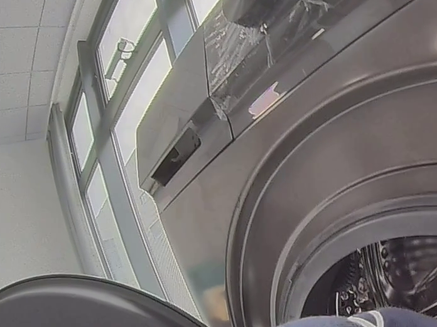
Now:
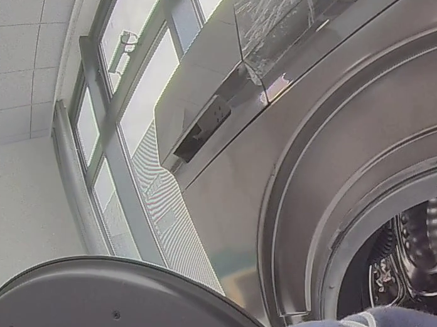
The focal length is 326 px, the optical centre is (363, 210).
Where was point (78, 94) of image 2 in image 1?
[74, 99]
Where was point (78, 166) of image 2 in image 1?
[71, 171]
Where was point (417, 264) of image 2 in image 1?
[394, 284]
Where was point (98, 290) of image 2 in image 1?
[76, 309]
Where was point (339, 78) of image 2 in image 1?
[296, 119]
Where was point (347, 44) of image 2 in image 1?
[303, 87]
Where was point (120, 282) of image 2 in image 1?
[96, 302]
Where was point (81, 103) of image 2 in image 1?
[77, 108]
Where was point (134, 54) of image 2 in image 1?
[130, 61]
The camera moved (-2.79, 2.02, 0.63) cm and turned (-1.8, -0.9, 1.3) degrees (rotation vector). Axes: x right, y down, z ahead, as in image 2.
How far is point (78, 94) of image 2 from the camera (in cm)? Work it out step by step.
In image 1: (74, 99)
Lens distortion: too large to triangulate
Depth ~ 259.5 cm
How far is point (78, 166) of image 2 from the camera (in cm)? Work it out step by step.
In image 1: (71, 171)
Lens distortion: too large to triangulate
Depth ~ 286.1 cm
